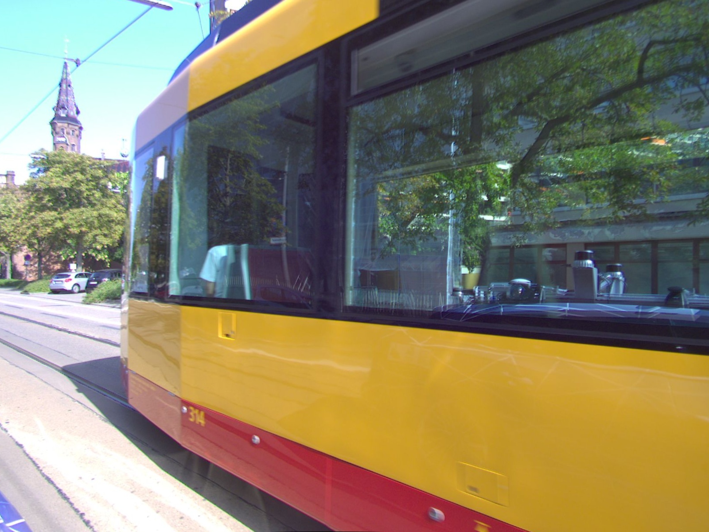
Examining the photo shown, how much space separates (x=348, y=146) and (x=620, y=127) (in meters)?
2.63

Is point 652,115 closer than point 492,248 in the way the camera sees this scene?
No

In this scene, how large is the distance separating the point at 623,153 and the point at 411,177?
6.13 feet

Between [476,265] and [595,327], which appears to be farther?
[595,327]

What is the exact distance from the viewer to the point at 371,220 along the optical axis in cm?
202

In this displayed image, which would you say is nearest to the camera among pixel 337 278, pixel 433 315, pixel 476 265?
pixel 476 265

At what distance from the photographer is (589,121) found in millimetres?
3461

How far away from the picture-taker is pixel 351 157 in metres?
2.26

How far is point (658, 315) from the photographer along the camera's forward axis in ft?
11.2

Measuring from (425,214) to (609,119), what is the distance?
1693mm

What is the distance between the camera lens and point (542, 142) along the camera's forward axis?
3878mm

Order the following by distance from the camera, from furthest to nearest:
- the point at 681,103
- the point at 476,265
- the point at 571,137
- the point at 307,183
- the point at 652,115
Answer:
the point at 571,137 > the point at 652,115 > the point at 681,103 > the point at 307,183 > the point at 476,265

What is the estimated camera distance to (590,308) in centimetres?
369

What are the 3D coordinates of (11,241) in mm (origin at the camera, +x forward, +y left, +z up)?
(38407, 31116, 2142)

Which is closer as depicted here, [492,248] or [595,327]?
[492,248]

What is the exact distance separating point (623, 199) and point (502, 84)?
250cm

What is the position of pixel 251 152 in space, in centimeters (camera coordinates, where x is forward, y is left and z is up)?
(263, 62, 67)

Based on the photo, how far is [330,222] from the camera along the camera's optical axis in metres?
2.04

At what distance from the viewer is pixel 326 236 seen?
2195 millimetres

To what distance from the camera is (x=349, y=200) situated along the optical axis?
6.51 ft

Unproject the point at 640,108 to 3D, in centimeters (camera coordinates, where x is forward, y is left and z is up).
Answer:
(328, -204, 110)

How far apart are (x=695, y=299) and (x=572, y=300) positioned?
0.79m

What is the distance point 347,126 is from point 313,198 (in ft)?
1.36
